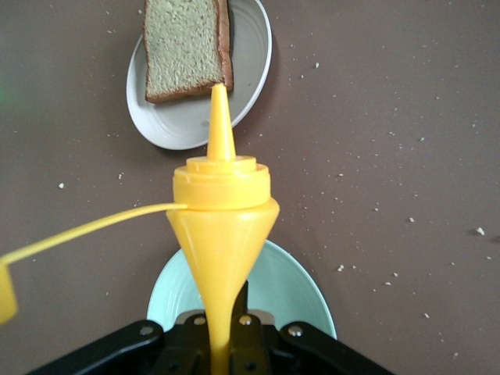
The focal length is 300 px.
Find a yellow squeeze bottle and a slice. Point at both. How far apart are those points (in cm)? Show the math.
Yellow squeeze bottle: pixel (223, 228), depth ≈ 10.7 cm
Slice: pixel (186, 31), depth ≈ 33.7 cm
Difference across the image ≈ 20.1 cm
Depth difference = 33.7 − 10.7 = 23.0 cm
Total distance = √(difference across the image² + depth difference²) = √(20.1² + 23.0²) = 30.5 cm
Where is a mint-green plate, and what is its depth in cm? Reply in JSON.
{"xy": [283, 291], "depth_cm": 27.4}
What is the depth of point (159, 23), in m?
0.352
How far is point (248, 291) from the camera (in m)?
0.292
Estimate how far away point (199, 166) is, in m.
0.112
